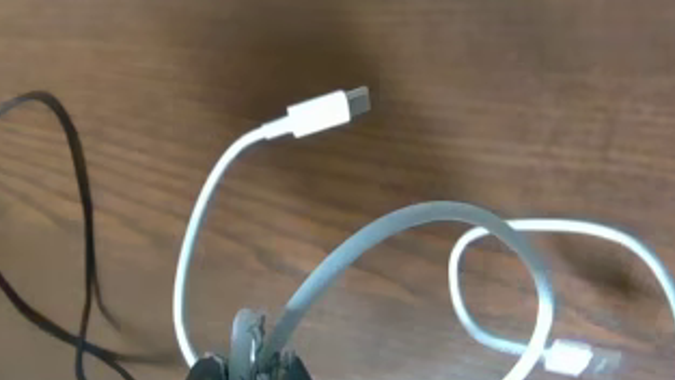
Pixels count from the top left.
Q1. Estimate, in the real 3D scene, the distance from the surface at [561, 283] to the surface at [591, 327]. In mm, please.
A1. 23 mm

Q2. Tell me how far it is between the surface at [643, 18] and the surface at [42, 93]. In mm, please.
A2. 404 mm

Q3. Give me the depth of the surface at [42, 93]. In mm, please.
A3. 512 mm

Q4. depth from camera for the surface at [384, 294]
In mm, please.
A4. 391 mm

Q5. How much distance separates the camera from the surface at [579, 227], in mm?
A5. 359 mm

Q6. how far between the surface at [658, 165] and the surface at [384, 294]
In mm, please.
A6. 147 mm

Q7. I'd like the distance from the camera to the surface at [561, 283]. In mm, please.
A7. 359 mm

